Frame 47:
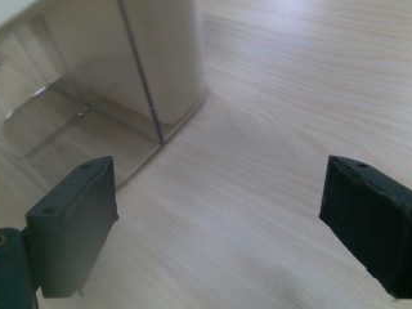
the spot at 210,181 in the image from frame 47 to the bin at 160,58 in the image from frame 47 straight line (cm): 8.4
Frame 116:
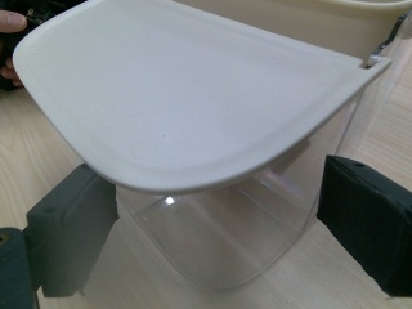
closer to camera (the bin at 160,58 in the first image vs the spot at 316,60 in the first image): bin at 160,58 in the first image
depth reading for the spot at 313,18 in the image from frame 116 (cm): 10.7
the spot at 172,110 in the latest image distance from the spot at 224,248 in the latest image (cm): 12.2
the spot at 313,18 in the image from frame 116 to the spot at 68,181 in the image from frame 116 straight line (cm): 10.3
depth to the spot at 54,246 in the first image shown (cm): 6.3
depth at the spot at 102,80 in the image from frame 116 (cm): 11.7
